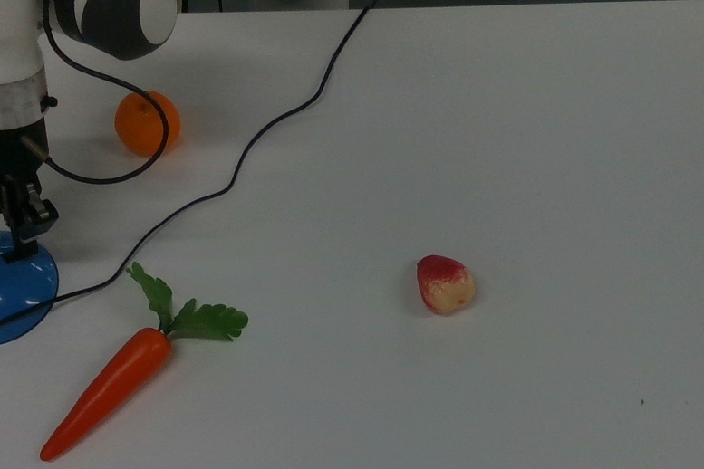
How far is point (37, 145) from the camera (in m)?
0.789
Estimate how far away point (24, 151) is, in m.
0.779
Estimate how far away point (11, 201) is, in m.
0.825
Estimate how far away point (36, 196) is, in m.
0.814
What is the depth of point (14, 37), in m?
0.698
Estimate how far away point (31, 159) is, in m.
0.790
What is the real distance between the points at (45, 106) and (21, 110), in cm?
3.2
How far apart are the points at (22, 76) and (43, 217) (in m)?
0.146
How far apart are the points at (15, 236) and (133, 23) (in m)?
0.286
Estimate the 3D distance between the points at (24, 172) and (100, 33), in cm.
16.1
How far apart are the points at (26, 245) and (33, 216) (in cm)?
7.9
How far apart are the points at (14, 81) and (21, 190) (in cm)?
11.9
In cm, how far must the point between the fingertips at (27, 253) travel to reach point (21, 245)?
2.3
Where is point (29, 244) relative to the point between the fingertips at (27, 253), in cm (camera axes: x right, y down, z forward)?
1.2, -0.7, -2.4
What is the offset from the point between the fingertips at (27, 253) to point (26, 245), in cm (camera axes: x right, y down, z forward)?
0.9, -0.6, -2.5
